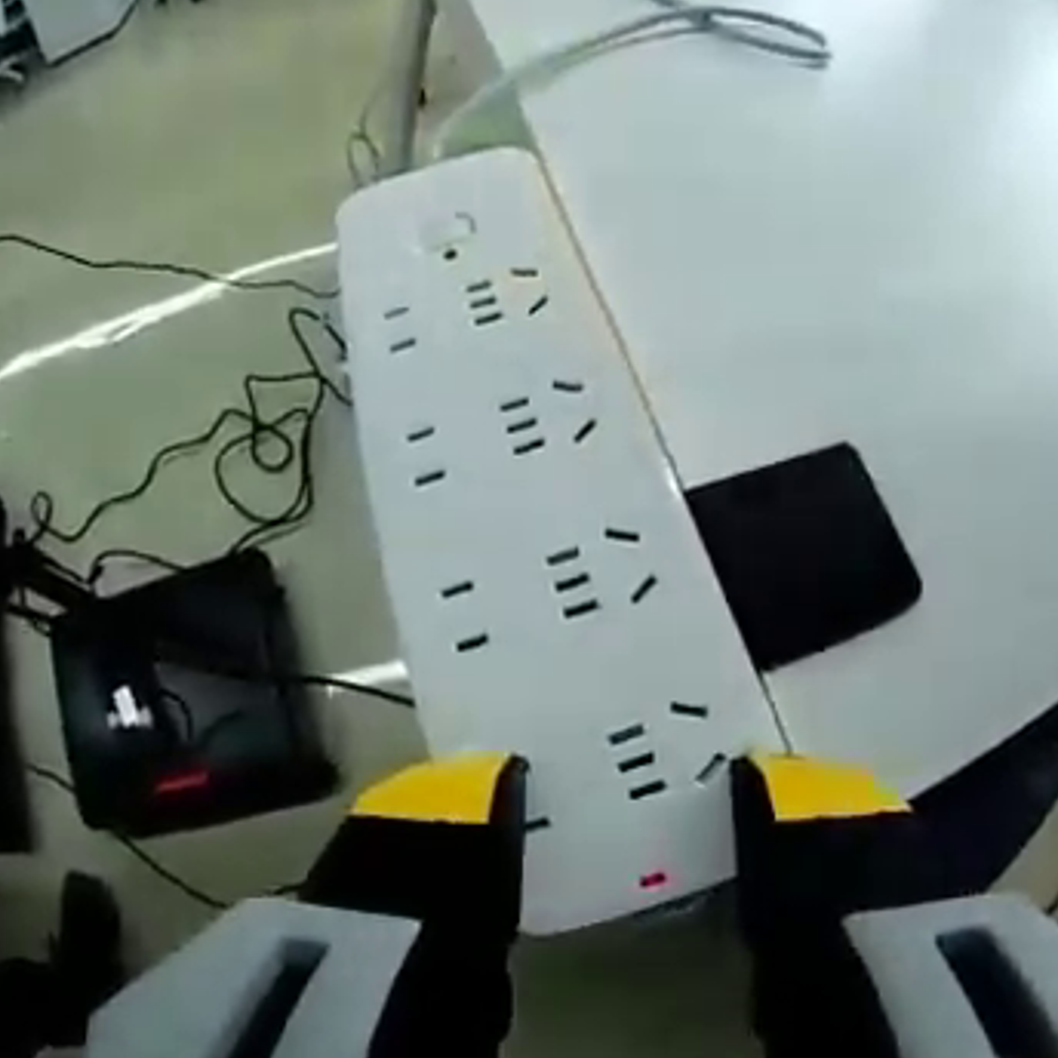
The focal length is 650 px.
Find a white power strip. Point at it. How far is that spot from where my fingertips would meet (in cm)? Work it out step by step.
Where the fingertips would meet: at (604, 709), depth: about 12.4 cm
White power strip: at (533, 518), depth: about 14.9 cm
Ahead = object depth - fingertip depth = 14.9 - 12.4 = 2.5 cm
Right of the fingertips: about -1.7 cm
Down from the fingertips: about -3.7 cm
Straight-line distance = sqrt(ahead^2 + right^2 + down^2) = sqrt(2.5^2 + (-1.7)^2 + (-3.7)^2) = 4.8 cm
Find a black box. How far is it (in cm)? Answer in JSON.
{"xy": [179, 687], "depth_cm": 72.1}
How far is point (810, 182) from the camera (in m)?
0.239
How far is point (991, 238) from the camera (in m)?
0.239
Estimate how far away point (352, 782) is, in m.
0.764
